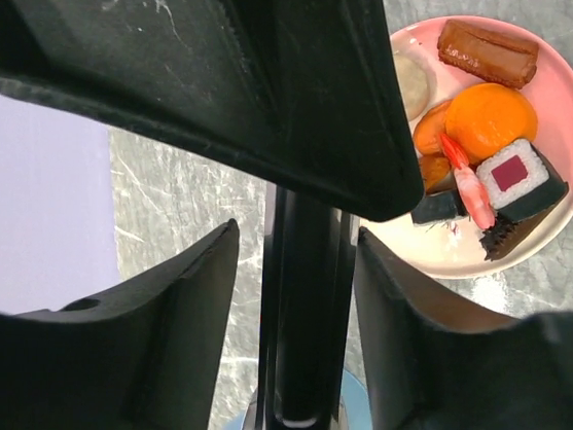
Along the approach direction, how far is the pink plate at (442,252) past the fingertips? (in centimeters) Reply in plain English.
The forward distance from the fingertips along the tool axis to the pink plate at (442,252) is 8.9 cm.
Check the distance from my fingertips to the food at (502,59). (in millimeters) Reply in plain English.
The food at (502,59) is located 233 mm from the end effector's fingertips.
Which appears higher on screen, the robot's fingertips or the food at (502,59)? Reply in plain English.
The food at (502,59) is higher in the frame.
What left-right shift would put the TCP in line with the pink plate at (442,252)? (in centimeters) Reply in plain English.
In the left-right direction, the pink plate at (442,252) is displaced from the claw by 11.4 cm right.
